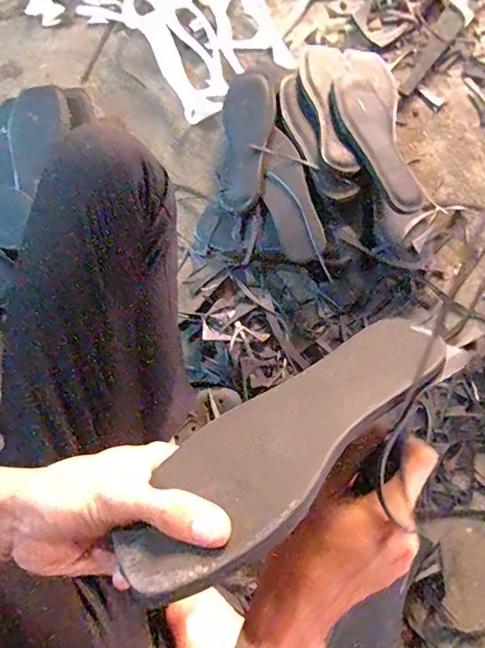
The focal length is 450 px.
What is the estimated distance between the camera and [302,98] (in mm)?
710

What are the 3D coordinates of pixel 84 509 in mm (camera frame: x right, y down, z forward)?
(-85, 101, 244)

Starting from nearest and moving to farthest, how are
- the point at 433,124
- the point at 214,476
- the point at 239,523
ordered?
the point at 239,523 → the point at 214,476 → the point at 433,124

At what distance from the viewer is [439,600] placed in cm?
58.8

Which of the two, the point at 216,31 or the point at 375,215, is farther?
the point at 216,31

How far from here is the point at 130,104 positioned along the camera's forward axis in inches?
31.51

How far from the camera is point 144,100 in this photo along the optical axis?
80.5 cm

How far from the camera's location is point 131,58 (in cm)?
83.2

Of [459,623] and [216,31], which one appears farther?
[216,31]

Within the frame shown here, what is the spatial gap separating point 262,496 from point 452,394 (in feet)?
1.646

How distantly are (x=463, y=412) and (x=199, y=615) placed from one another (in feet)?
1.459

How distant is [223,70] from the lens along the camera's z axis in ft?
2.575

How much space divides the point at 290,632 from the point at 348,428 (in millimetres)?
136

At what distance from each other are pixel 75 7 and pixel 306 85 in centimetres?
50.2

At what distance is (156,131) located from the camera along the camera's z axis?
78.9cm

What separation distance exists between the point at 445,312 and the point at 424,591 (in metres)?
0.396

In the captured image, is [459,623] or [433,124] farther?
[433,124]

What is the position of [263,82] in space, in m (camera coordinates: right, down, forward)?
(0.034, -0.395, 0.743)

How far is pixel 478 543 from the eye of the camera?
0.608 meters

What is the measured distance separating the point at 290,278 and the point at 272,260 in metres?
0.041

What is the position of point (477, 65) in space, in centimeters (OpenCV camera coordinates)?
(42.7, -46.9, 81.7)

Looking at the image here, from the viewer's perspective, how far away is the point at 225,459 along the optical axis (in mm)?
272

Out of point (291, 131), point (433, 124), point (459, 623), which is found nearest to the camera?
point (459, 623)
